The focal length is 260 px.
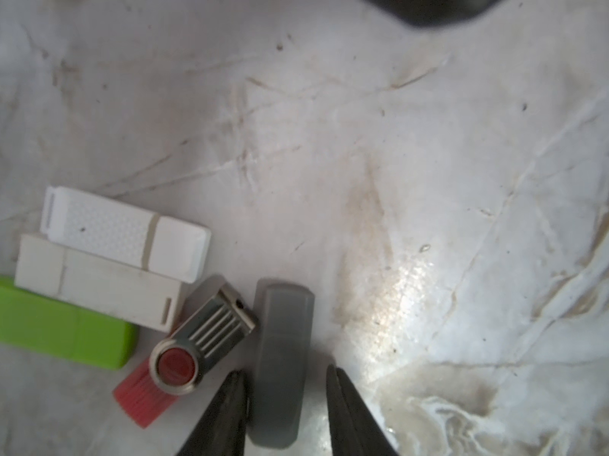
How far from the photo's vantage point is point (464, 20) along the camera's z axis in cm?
8.7

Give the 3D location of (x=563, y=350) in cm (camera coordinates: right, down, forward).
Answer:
(9.4, 4.2, 9.8)

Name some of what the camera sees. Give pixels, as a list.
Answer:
- grey usb flash drive (285,315)

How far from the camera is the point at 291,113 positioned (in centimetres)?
8.4

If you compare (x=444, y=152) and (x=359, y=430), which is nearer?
(x=359, y=430)

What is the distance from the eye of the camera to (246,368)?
3.42 inches

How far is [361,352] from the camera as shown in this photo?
0.091 m

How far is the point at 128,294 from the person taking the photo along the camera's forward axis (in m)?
0.075

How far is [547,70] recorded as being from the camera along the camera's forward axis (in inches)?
3.55

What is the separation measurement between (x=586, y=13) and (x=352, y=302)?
11.6cm

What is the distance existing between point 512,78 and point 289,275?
0.096 m

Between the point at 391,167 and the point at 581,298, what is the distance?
8.2 cm

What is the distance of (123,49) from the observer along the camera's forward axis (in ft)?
0.255

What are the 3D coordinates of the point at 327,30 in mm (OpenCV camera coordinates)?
(7, -58, 83)

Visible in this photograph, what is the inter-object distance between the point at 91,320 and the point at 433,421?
0.403 feet

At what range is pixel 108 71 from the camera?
78mm

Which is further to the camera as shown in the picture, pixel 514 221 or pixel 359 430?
pixel 514 221
